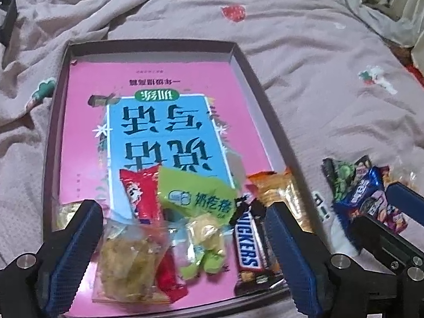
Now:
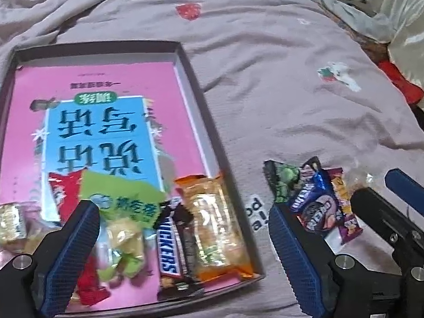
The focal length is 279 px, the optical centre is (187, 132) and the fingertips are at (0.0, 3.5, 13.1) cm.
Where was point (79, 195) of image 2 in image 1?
[157, 192]
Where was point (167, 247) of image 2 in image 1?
[247, 242]
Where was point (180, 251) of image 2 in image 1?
[259, 245]
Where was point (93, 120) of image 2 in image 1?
[158, 117]
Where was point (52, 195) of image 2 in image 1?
[125, 192]
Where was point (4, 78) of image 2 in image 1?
[60, 72]
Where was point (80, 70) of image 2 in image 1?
[137, 67]
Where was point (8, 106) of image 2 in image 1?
[64, 101]
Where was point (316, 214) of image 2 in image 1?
[371, 209]
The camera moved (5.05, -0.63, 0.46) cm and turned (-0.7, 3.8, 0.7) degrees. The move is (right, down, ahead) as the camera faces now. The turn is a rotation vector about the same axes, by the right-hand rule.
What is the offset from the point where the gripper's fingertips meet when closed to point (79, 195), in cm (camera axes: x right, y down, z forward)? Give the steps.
Same point in image 1: (157, 192)
Lens distortion: too large to triangulate
Depth by eye ≈ 21.1 cm
Right of the camera ≈ -8.8 cm
Down from the camera ≈ 5.1 cm
Offset = (right, down, depth) − fingertips = (-8.8, 5.1, 21.1) − (0.0, 3.5, 13.1) = (-8.8, 1.6, 8.0) cm
Is that point where the fingertips would close? no
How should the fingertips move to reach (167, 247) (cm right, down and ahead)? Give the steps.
Same point in image 1: (247, 242)
Lens distortion: too large to triangulate
Depth by eye ≈ 20.6 cm
Right of the camera ≈ -1.6 cm
Down from the camera ≈ 9.1 cm
Offset = (right, down, depth) − fingertips = (-1.6, 9.1, 20.6) − (0.0, 3.5, 13.1) = (-1.6, 5.6, 7.5) cm
Is that point where the fingertips would close? no
